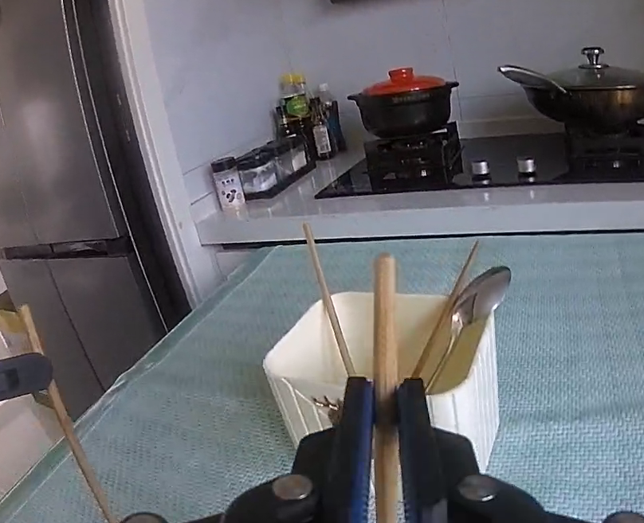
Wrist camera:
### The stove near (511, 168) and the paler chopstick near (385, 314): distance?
Approximately 87.9 centimetres.

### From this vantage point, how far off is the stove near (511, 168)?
Approximately 91.9 centimetres.

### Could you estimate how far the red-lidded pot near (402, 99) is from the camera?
Approximately 98.6 centimetres.

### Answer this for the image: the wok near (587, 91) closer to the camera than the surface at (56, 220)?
Yes.

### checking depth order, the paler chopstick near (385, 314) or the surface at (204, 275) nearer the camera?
The paler chopstick near (385, 314).

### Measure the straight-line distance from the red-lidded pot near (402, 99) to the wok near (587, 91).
Approximately 38.7 centimetres.

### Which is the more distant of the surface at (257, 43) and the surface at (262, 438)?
The surface at (257, 43).

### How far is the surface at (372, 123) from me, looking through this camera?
Approximately 106.7 centimetres.

